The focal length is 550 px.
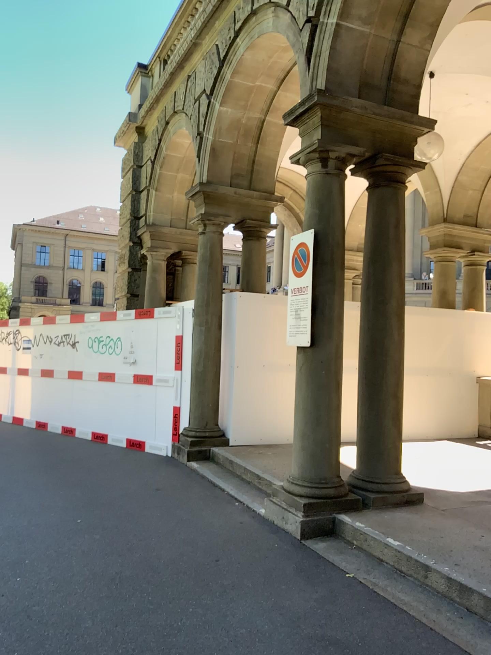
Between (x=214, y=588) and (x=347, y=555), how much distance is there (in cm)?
110

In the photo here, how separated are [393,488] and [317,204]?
8.64 feet

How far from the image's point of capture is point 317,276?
188 inches

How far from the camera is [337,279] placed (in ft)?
15.6

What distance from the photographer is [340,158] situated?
484cm

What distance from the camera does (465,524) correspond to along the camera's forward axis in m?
4.29

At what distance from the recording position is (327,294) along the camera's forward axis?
473 centimetres

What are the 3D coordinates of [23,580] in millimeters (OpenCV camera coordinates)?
(-1450, 1655, 3549)

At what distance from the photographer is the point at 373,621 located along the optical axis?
10.2 feet

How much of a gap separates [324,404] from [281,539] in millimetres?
1161

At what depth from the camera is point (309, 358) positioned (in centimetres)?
477

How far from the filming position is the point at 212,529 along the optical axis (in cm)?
453

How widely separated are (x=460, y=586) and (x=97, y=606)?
2177 mm

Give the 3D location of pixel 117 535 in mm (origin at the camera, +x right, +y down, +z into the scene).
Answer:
(-1038, 1683, 4406)

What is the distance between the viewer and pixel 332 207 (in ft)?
15.6

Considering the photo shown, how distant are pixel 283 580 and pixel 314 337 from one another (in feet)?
6.49

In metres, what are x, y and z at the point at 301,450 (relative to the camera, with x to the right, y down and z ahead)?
(0.49, 1.10, 4.81)
